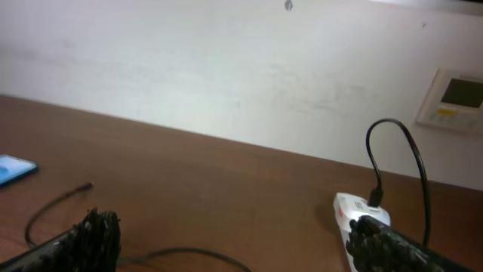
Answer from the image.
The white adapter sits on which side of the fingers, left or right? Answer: Right.
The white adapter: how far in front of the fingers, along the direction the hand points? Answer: 209 mm.
